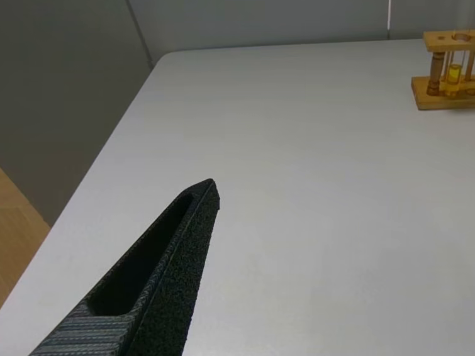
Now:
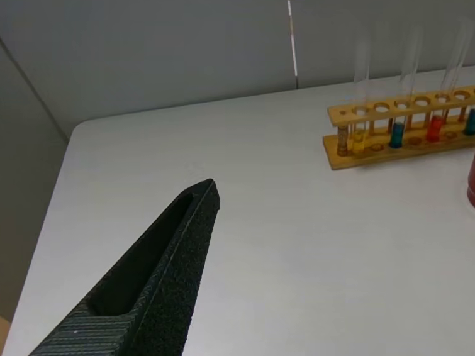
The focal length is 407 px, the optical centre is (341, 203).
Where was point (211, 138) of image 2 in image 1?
[293, 71]
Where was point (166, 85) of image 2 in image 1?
[255, 24]
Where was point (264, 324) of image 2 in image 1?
[324, 244]
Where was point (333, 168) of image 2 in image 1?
[420, 108]
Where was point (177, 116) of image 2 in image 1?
[261, 51]
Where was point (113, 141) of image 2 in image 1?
[196, 67]
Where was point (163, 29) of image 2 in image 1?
out of view
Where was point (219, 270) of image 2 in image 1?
[282, 186]
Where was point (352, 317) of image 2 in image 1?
[429, 252]
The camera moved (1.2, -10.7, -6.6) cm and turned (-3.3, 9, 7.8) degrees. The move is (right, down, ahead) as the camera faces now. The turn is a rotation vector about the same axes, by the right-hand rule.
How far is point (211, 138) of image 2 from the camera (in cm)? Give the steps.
In image 1: (293, 71)
Lens distortion: small
Without the rotation = (293, 71) rotated by (3.3, -9, -7.8) degrees = (204, 52)
Shift in y = 52 - 138 = -86 px
Pixels from centre = 52 - 203 = -151 px
Depth = (focal length × move down - pixels from centre × move ahead) / shift = (407 × (-10.7) - (-151) × (-6.6)) / (-86) = (-4354.9 - 996.6) / (-86) = -5351.5 / (-86) = 62.2 cm
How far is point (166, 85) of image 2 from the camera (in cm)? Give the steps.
In image 1: (255, 24)
Lens distortion: small
Without the rotation = (255, 24) rotated by (3.3, -9, -7.8) degrees = (154, 4)
Shift in y = 4 - 85 = -81 px
Pixels from centre = 4 - 203 = -199 px
Depth = (focal length × move down - pixels from centre × move ahead) / shift = (407 × (-10.7) - (-199) × (-6.6)) / (-81) = (-4354.9 - 1313.4) / (-81) = -5668.3 / (-81) = 70.0 cm
